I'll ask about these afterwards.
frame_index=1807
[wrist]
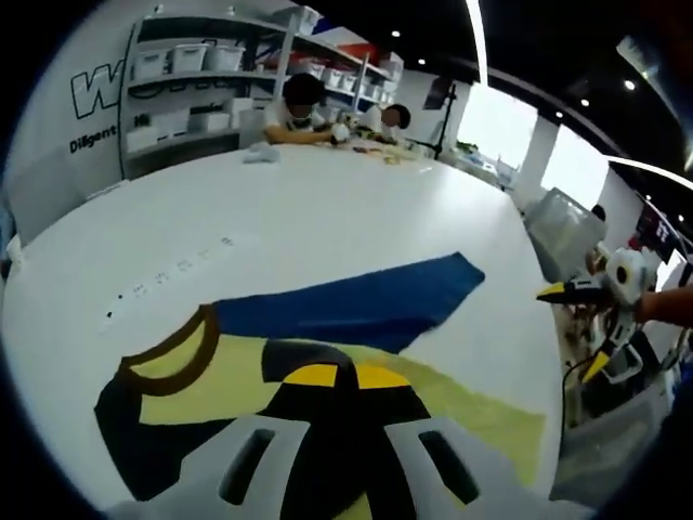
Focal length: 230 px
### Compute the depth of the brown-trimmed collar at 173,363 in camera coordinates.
Approx. 15.9 centimetres.

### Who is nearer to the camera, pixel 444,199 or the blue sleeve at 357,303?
The blue sleeve at 357,303.

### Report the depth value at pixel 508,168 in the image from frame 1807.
Approx. 405.2 centimetres.

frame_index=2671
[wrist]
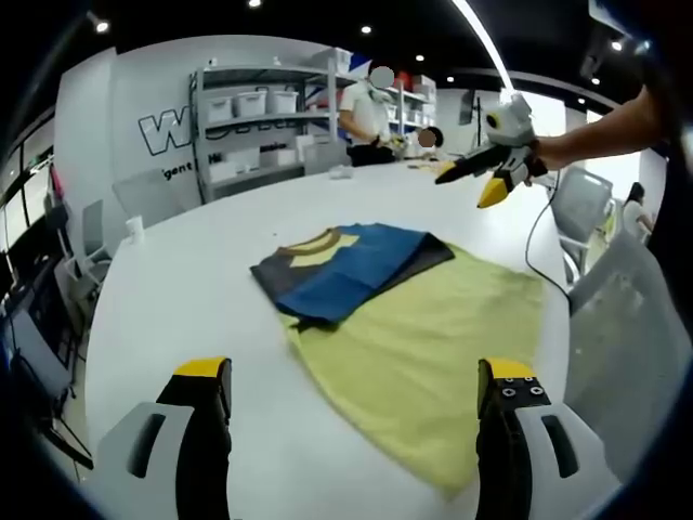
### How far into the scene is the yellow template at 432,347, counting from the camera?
Approx. 22.9 centimetres.

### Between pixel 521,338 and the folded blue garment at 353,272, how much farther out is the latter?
Approx. 12.4 centimetres.

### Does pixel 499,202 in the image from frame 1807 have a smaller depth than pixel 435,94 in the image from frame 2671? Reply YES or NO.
YES.

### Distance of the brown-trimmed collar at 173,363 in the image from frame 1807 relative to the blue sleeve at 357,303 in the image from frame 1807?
Approx. 22.7 centimetres.

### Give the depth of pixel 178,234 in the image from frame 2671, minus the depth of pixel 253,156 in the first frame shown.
-13.9 centimetres.

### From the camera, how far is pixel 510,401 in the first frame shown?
Approx. 19.1 centimetres.

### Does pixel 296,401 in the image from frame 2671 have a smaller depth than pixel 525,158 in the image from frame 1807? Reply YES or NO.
YES.

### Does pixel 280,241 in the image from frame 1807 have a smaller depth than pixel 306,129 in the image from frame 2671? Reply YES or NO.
YES.

